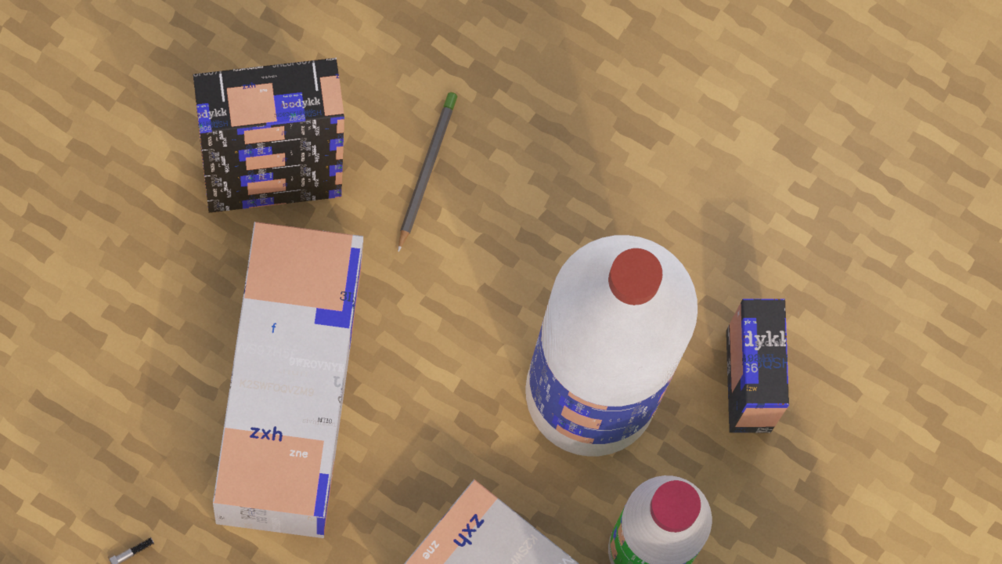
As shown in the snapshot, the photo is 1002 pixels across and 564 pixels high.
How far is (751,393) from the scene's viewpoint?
82.82 inches

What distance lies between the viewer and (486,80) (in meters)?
2.238

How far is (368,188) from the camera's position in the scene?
2215 millimetres

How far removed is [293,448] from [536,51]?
1.125 ft

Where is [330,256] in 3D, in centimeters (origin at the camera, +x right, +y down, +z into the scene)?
(-11.0, -1.6, 212.2)

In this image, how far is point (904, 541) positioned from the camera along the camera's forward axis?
2.175 metres

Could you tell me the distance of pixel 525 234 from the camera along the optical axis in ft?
7.260

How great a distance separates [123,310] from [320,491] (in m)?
0.204

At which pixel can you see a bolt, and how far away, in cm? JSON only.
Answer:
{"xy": [130, 552], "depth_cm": 213.7}

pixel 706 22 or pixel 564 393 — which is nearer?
pixel 564 393

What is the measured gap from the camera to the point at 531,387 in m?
2.141

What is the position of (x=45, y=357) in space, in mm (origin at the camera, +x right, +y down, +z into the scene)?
(-301, 50, 2173)

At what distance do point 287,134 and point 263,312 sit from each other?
0.412 ft

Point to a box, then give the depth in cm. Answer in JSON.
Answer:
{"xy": [271, 134], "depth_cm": 205.0}

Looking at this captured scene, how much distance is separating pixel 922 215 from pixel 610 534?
308mm

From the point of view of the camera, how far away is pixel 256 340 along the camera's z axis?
6.908ft

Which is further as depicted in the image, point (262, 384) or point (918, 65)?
point (918, 65)

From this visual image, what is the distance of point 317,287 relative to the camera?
2116 millimetres
